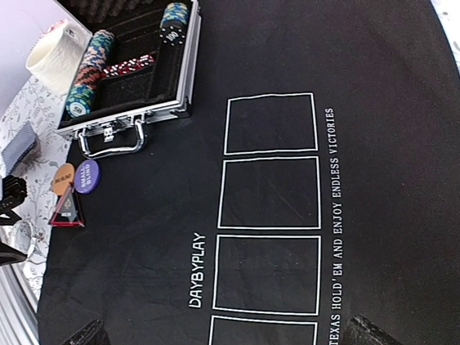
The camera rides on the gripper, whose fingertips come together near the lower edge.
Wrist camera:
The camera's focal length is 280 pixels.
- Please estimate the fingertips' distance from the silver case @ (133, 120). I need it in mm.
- Approx. 274 mm
